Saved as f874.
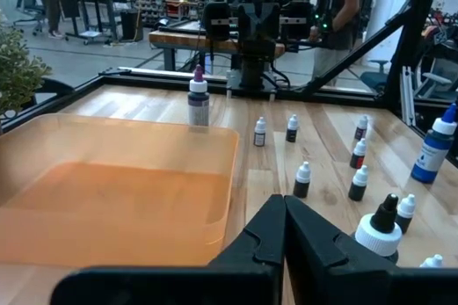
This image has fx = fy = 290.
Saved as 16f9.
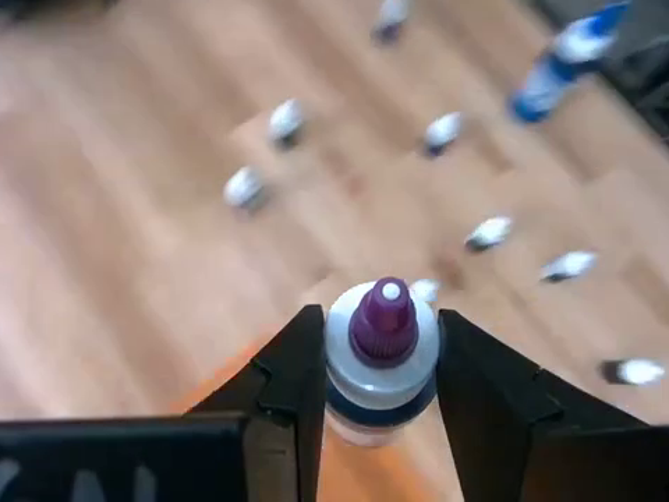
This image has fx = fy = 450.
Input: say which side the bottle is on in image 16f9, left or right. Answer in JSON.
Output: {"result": "right"}
